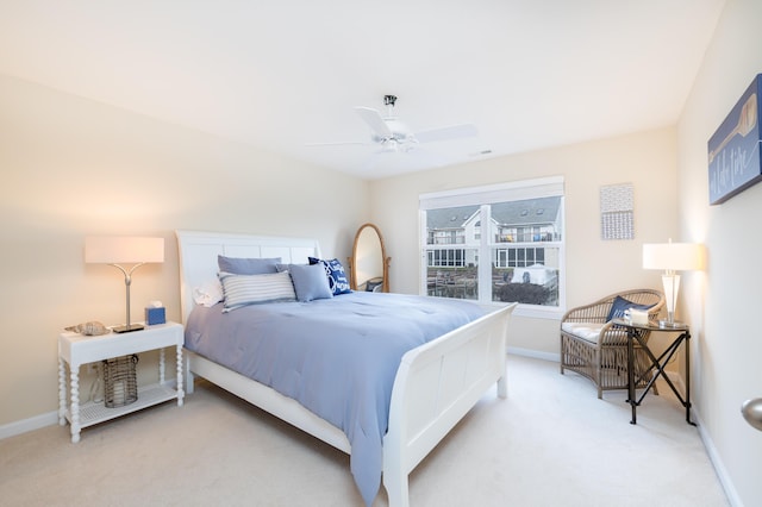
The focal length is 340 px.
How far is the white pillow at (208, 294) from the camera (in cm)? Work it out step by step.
Edge pixels: (193, 293), (223, 293)
True span ≈ 28.3 cm
Apparent span = 223 − 193 = 30 px
Distance = focal length × true span / apparent span = 340 × 28.3 / 30 = 320.7 cm
